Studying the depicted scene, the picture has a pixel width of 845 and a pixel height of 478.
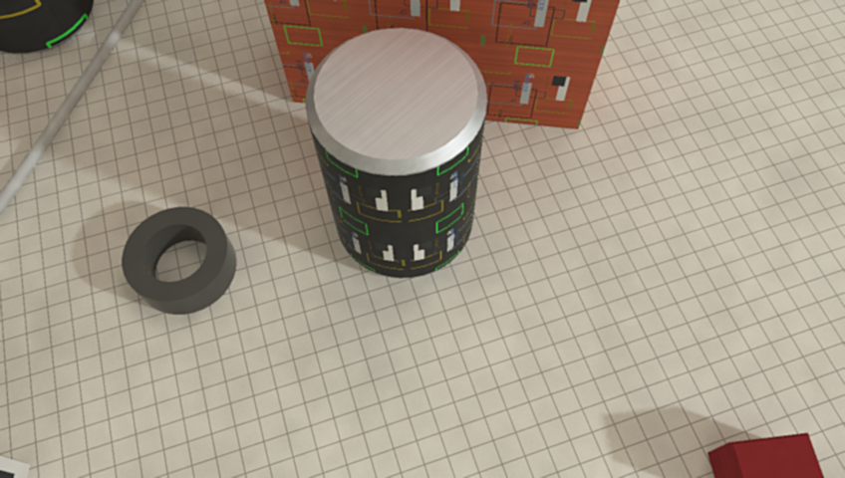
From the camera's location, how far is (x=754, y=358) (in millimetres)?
342

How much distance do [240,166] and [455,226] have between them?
140 millimetres

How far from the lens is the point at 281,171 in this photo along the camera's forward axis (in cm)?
39.3

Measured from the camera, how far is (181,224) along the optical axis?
1.171 ft

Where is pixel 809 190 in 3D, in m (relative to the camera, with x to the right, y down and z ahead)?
(0.214, -0.027, 0.384)

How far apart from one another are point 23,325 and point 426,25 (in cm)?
25.4

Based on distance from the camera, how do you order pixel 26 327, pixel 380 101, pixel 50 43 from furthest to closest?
pixel 50 43
pixel 26 327
pixel 380 101

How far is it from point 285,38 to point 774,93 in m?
0.286

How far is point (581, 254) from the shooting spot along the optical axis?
0.368 meters

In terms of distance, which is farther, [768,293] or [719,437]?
[768,293]

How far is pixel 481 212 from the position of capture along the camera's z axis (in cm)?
38.0

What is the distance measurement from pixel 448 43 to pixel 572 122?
0.132 meters

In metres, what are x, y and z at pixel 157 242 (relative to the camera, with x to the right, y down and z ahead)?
(-0.137, 0.002, 0.361)

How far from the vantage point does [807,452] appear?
294 millimetres

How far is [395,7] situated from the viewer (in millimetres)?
335

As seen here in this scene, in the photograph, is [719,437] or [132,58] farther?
[132,58]

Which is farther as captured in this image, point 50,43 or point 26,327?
point 50,43

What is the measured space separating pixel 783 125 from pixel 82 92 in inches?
16.26

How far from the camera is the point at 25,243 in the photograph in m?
0.374

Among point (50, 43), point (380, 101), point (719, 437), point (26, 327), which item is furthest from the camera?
point (50, 43)

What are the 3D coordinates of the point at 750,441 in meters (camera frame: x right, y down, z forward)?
(0.140, 0.087, 0.297)

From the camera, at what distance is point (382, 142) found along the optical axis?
0.881 feet

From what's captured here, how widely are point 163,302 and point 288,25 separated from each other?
152 mm
